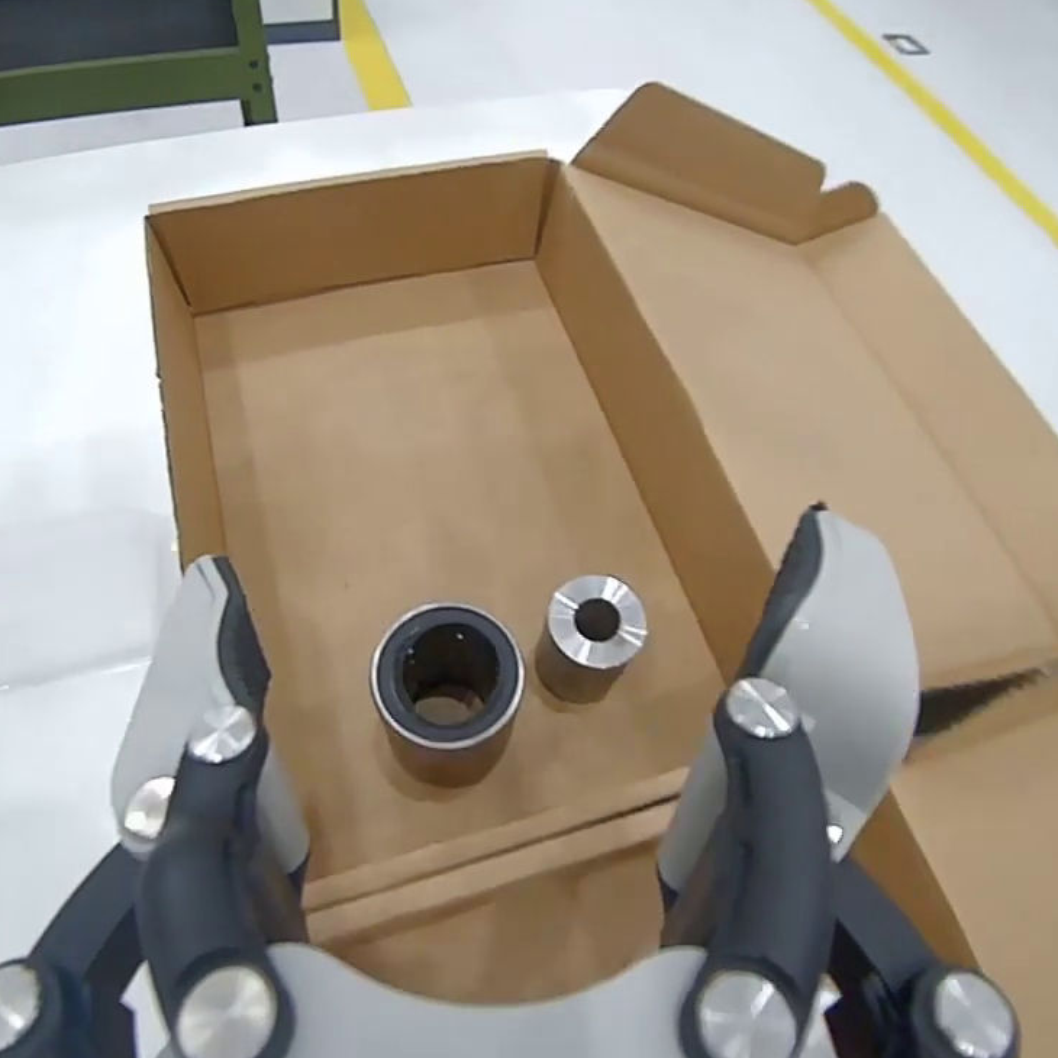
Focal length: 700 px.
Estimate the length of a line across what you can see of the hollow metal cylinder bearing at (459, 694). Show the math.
Real size: about 4.9 cm
Opposite edges: (373, 694), (521, 694)
Apparent size = 521 - 373 = 148 px
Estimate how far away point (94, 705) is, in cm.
29.0
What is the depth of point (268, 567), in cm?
31.9
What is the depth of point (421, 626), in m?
0.240
